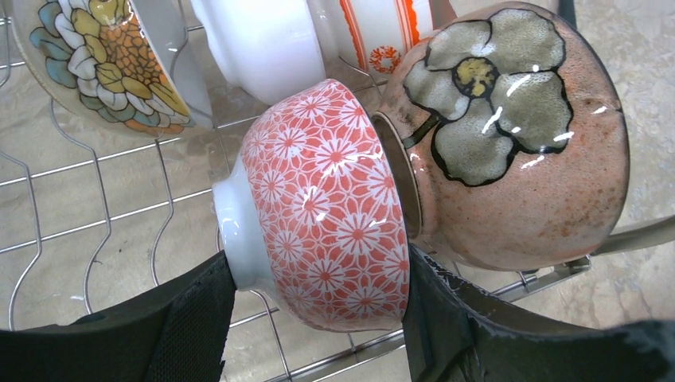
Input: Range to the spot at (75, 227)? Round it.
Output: Around 25 cm.
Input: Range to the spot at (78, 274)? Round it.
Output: Around 24 cm.
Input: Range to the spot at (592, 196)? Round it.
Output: Around 12 cm.
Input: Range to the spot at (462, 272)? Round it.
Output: Around 26 cm.
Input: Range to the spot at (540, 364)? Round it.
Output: Around 5 cm.
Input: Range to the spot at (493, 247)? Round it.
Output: Around 14 cm.
